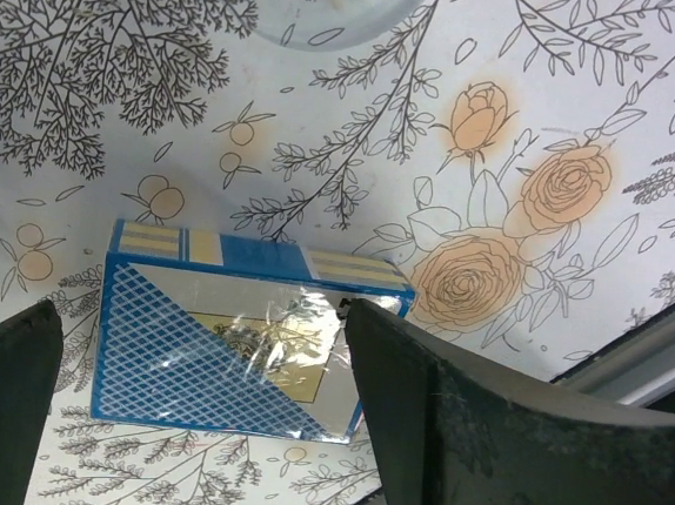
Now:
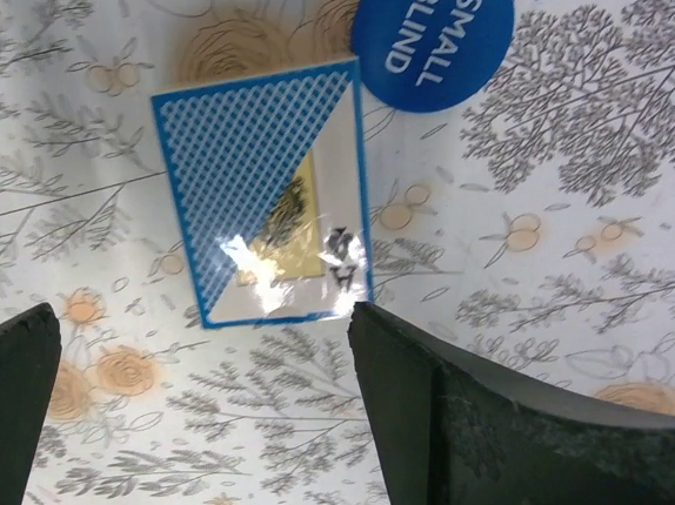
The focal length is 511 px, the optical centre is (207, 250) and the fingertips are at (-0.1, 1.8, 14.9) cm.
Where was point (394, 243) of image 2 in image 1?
[62, 288]
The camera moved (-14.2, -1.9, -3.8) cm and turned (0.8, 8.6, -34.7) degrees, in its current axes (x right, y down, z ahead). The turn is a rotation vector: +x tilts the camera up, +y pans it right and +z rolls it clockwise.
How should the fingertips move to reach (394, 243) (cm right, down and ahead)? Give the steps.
In image 1: (62, 288)
Lens distortion: small
Without the rotation = (62, 288) rotated by (-0.8, -8.6, 34.7) degrees = (-18, 179)
Shift in x = -18 − 394 = -412 px
Pixels from centre = -18 − 207 = -225 px
Depth = (focal length × move right − pixels from centre × move ahead) ÷ shift = (511 × (-14.2) − (-225) × (-3.8)) ÷ (-412) = (-7256.2 − 855) ÷ (-412) = -8111.2 ÷ (-412) = 19.7 cm
Right of the camera = (x − centre x) × depth ÷ focal length = (394 − 207) × 19.7 ÷ 511 = 7.2 cm
Down from the camera = (y − centre y) × depth ÷ focal length = (243 − 250) × 19.7 ÷ 511 = -0.3 cm
Offset = (right, down, depth) − fingertips = (7.2, -0.3, 19.7) − (-0.1, 1.8, 14.9) = (7.3, -2.1, 4.8) cm
Between the fingers? no
